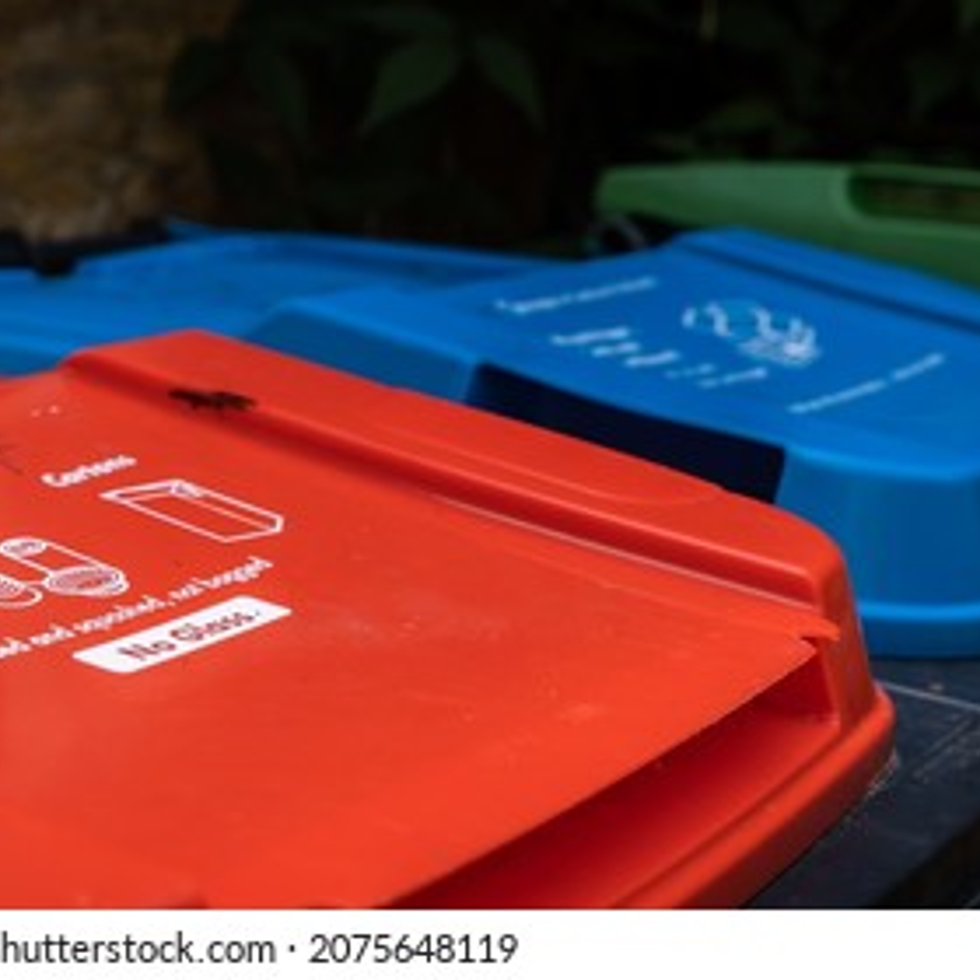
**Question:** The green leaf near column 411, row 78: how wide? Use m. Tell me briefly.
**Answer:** Close to 0.03 m.

